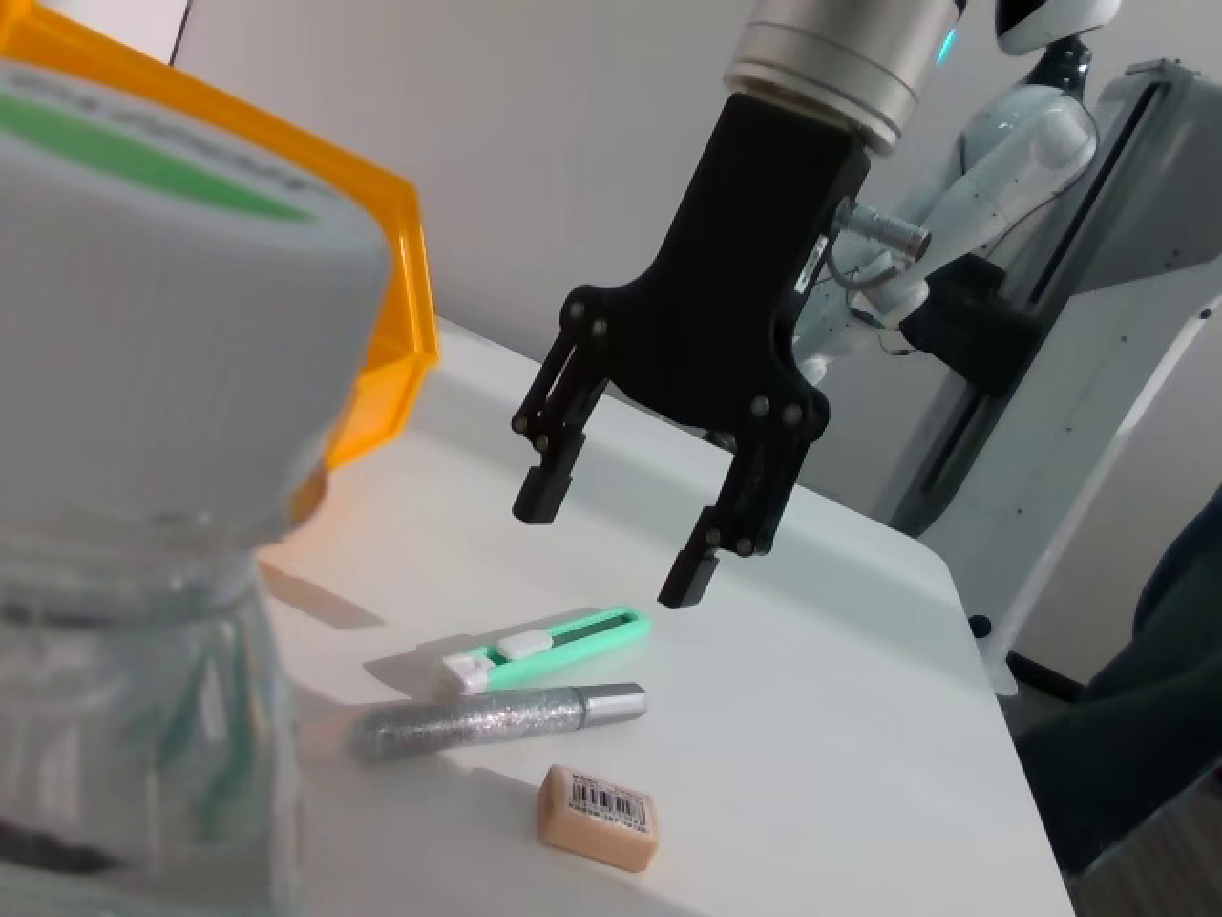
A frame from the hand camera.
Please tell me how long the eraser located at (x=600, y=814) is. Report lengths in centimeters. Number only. 3.5
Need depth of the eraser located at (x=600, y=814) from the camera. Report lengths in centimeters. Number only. 32.0
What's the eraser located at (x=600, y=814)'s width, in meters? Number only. 0.022
